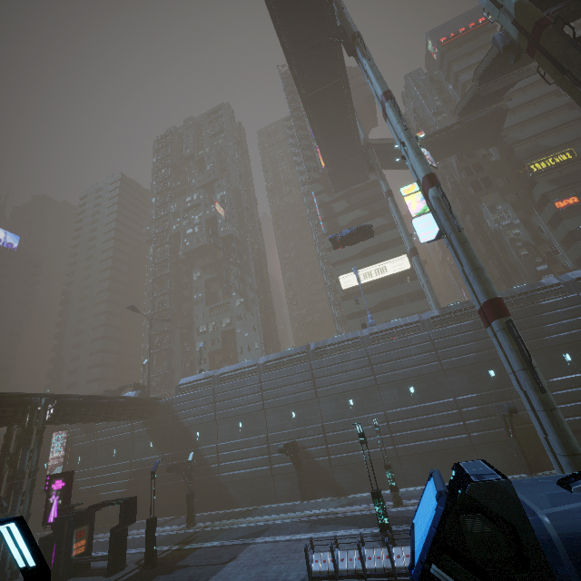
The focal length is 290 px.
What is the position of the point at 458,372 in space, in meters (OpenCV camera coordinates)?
(14.84, 7.24, 25.59)

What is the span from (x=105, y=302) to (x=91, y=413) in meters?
48.6

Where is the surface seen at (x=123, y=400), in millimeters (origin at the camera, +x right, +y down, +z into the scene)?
(-18870, 12494, 32906)

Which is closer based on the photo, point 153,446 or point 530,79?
point 153,446

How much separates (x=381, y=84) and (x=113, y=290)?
71.4 metres

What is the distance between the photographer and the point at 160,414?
115 ft

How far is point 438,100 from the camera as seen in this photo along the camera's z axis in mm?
49562

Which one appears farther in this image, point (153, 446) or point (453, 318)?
point (153, 446)

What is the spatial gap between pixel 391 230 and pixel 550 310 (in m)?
25.3

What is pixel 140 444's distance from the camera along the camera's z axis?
115 feet

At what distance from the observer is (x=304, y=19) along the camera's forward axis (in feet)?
92.8

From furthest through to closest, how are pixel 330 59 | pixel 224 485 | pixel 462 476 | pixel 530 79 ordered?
pixel 530 79
pixel 330 59
pixel 224 485
pixel 462 476

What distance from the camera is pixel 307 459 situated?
27.6 m

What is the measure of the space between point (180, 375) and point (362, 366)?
37383mm

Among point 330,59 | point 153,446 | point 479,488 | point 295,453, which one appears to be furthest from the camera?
point 153,446

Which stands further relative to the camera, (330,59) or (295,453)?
(330,59)

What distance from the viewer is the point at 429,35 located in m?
53.3

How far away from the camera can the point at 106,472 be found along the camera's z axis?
1380 inches

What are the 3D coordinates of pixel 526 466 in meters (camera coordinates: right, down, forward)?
(17.30, 12.85, 21.25)

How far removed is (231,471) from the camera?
29.8 meters

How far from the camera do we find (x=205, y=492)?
98.7ft

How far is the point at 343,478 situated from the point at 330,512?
4951mm

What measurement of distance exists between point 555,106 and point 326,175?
33.2 m
